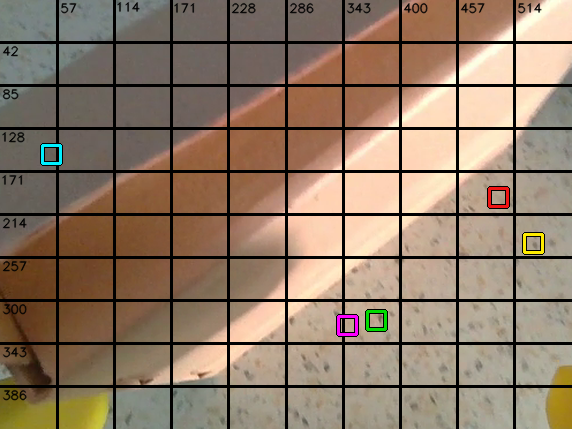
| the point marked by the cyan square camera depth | 6.1 cm. |
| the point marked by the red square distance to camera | 17.0 cm. |
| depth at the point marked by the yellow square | 16.3 cm. |
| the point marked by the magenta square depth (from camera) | 16.0 cm. |
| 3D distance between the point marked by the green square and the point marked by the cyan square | 12.6 cm. |
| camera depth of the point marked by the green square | 16.0 cm. |
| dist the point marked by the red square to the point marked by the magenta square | 7.7 cm. |
